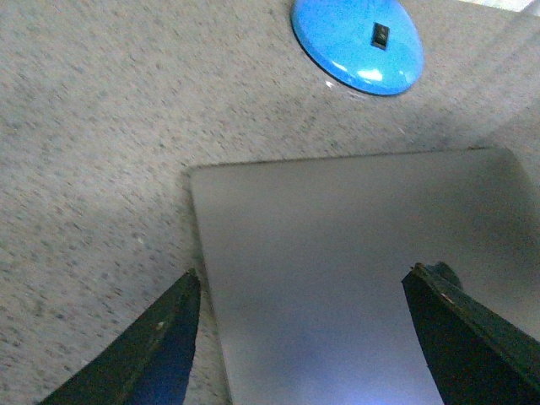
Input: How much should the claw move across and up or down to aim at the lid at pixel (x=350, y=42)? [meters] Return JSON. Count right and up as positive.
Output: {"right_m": 0.06, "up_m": 0.05}
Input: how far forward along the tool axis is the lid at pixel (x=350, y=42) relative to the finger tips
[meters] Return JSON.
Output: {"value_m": 0.23}
